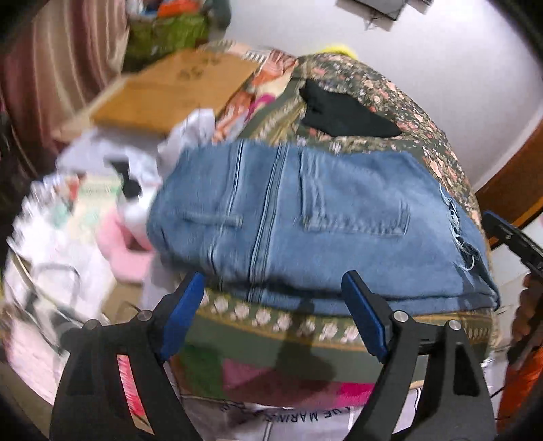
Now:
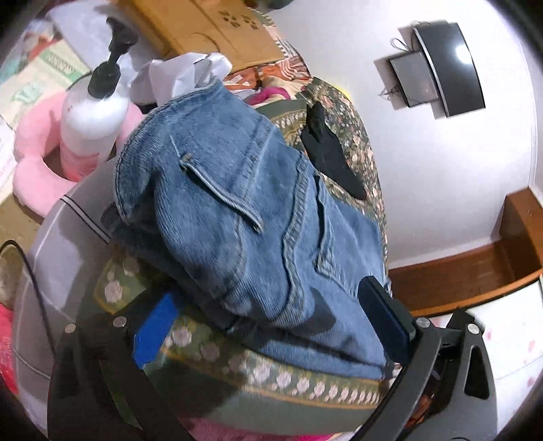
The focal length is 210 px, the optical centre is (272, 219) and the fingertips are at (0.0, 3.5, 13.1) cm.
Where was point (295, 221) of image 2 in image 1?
[270, 205]
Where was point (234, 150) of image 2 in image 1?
[216, 183]
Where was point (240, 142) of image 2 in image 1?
[220, 175]
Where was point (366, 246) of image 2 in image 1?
[397, 179]
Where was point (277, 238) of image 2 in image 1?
[255, 225]
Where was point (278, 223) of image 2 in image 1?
[257, 213]
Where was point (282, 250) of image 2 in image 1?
[257, 231]
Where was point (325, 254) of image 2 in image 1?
[310, 214]
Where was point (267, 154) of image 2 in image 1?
[247, 167]
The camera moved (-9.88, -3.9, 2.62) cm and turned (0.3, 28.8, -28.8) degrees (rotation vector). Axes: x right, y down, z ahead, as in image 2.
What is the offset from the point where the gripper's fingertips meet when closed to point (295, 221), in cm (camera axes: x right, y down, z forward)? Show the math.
Same point in image 1: (270, 205)
Lens distortion: small
With the camera's turn undone = (270, 205) rotated by (-0.3, -28.8, 28.8) degrees = (168, 176)
Parallax in x = 168 - 295 = -127 px
Pixels from centre = 168 - 272 = -104 px
Depth = (focal length · move right - pixels from centre · move ahead) / parallax = (210 · (-9.88) - (-104) · 2.62) / (-127) = (-2074.8 - (-272.48)) / (-127) = -1802.32 / (-127) = 14.2 cm
Right of the camera = (x - centre x) · depth / focal length = (295 - 272) · 14.2 / 210 = 1.6 cm
Down from the camera = (y - centre y) · depth / focal length = (221 - 219) · 14.2 / 210 = 0.1 cm
From the fingertips = (right, down, depth) - fingertips = (1.6, 0.1, 14.2) - (0.0, 3.5, 13.1) = (1.6, -3.4, 1.1) cm
Between the fingers? no
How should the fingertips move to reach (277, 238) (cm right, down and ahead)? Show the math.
Same point in image 1: (255, 225)
Lens distortion: small
With the camera's turn undone = (255, 225) rotated by (-0.3, -28.8, 28.8) degrees = (137, 187)
Parallax in x = 137 - 277 = -140 px
Pixels from centre = 137 - 272 = -135 px
Depth = (focal length · move right - pixels from centre · move ahead) / parallax = (210 · (-9.88) - (-135) · 2.62) / (-140) = (-2074.8 - (-353.7)) / (-140) = -1721.1 / (-140) = 12.3 cm
Right of the camera = (x - centre x) · depth / focal length = (277 - 272) · 12.3 / 210 = 0.3 cm
Down from the camera = (y - centre y) · depth / focal length = (238 - 219) · 12.3 / 210 = 1.1 cm
From the fingertips = (right, down, depth) - fingertips = (0.3, 1.1, 12.3) - (0.0, 3.5, 13.1) = (0.3, -2.4, -0.8) cm
Between the fingers? no
